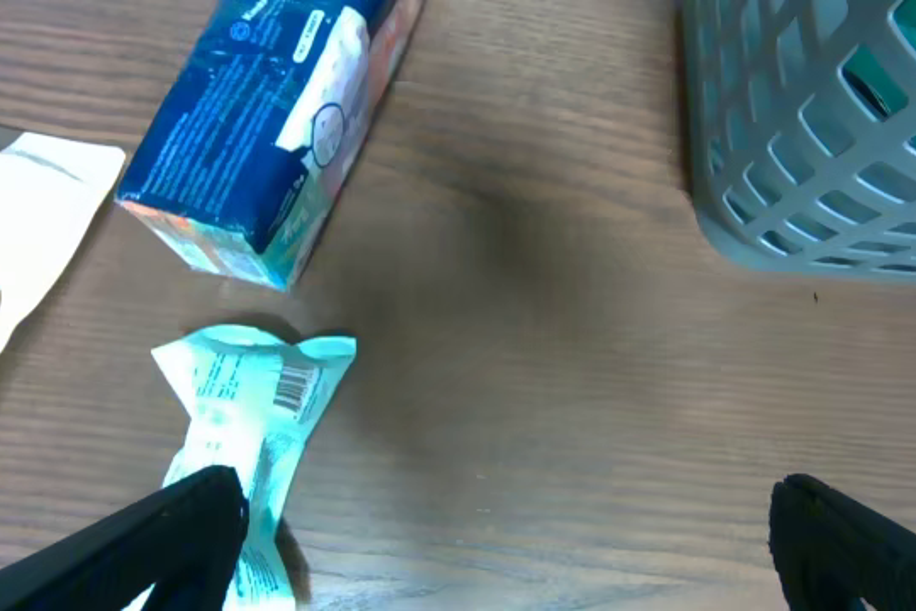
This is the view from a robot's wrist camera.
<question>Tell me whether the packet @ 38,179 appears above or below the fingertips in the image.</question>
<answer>above</answer>
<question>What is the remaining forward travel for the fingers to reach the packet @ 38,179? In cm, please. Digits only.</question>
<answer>17.8</answer>
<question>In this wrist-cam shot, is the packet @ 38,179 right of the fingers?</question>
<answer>no</answer>
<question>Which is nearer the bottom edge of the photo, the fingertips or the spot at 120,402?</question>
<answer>the fingertips</answer>
